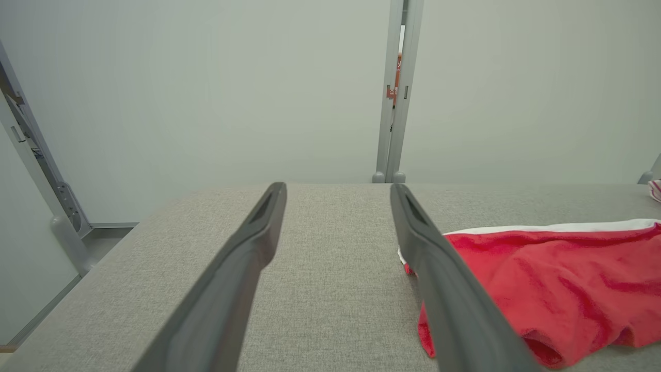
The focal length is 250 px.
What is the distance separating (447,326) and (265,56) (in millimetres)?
693

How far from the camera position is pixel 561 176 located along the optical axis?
82.1 cm

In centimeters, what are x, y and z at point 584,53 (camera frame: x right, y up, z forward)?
(69.4, 33.9, 64.7)

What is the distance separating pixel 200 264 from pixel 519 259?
341mm

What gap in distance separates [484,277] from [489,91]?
0.63 metres

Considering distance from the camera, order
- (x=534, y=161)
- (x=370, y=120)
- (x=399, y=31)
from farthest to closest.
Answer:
(x=534, y=161), (x=370, y=120), (x=399, y=31)

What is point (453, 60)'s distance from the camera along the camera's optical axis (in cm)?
64.9

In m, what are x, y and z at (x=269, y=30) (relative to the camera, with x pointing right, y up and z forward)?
(-0.146, 0.357, 0.606)

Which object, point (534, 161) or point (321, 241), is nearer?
point (321, 241)

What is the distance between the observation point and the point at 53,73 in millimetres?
614

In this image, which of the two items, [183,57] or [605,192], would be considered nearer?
[605,192]

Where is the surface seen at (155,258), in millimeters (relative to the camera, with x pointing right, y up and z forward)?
(-215, -99, 305)

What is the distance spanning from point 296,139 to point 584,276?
0.64m

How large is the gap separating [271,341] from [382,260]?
141mm

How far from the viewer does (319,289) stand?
256 millimetres

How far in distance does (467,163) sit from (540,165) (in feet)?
0.83

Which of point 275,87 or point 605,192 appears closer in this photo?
point 605,192

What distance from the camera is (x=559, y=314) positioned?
0.20 m

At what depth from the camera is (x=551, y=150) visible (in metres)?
0.78

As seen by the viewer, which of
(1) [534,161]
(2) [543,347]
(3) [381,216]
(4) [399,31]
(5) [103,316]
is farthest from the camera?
(1) [534,161]

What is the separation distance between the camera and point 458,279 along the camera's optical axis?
64 millimetres

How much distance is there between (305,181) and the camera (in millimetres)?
793

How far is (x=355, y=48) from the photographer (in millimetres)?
631
